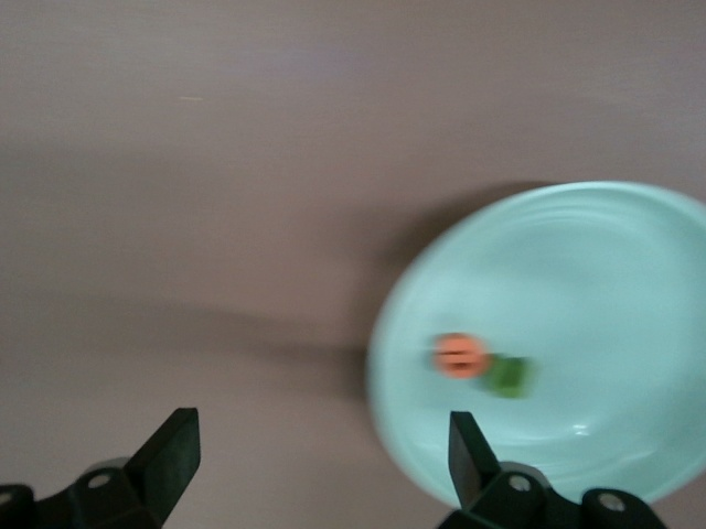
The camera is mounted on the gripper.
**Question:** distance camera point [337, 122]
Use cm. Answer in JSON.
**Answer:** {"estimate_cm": 21.0}

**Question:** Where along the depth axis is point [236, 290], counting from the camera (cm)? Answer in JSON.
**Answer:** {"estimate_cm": 23.6}

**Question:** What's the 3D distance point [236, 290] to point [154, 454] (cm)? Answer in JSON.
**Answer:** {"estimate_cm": 12.4}

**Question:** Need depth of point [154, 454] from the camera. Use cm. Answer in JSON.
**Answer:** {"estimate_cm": 11.9}

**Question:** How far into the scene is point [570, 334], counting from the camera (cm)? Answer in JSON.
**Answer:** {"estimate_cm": 23.7}

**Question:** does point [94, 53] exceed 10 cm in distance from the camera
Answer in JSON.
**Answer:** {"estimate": true}

